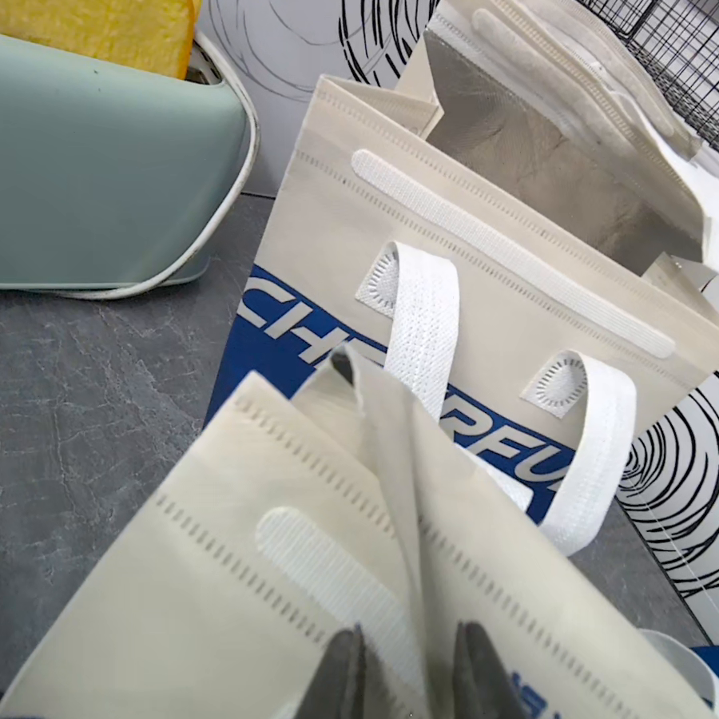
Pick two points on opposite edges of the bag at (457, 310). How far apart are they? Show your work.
True size ≈ 19.5 cm
Opposite edges: (264, 235), (682, 398)
Apparent size = √((682 - 264)² + (398 - 235)²) = 449 px
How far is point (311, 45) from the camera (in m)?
0.581
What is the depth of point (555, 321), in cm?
22.3
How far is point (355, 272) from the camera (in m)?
0.224
